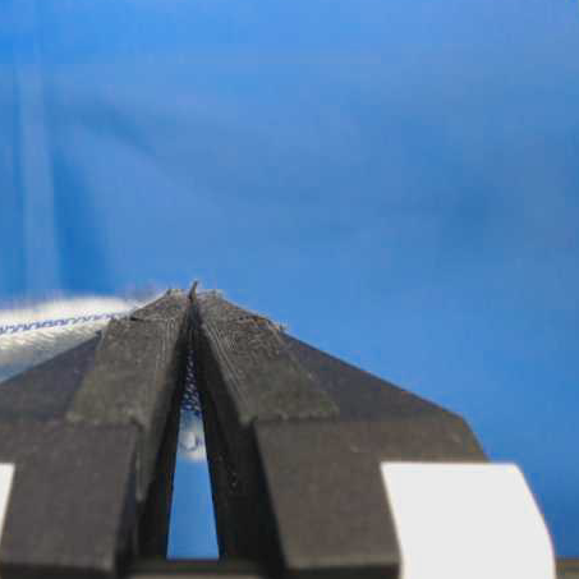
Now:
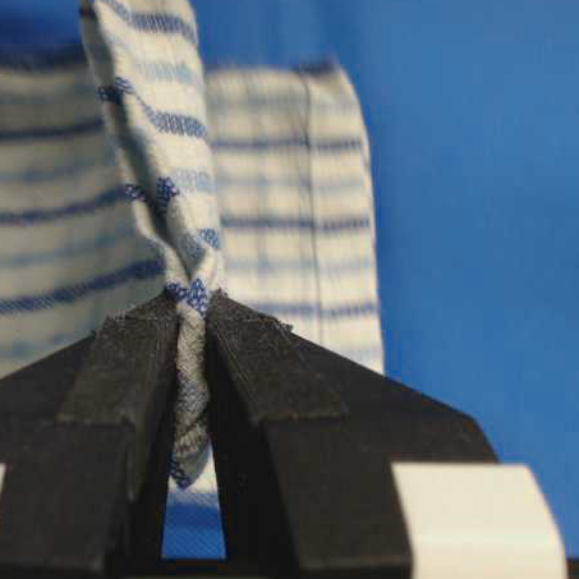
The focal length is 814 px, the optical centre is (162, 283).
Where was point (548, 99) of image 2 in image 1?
hidden
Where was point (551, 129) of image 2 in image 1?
hidden
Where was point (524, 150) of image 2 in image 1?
hidden
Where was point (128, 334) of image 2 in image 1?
on the gripper
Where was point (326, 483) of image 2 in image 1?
on the gripper
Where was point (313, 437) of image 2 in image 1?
on the gripper
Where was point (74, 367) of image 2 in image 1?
on the gripper
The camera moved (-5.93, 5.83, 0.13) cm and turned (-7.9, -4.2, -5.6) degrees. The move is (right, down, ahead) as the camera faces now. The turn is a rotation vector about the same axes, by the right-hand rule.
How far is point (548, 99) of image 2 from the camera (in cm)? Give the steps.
In image 1: hidden, so can't triangulate
Depth ≈ 27.2 cm
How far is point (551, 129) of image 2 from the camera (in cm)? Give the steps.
In image 1: hidden, so can't triangulate
Depth ≈ 26.8 cm
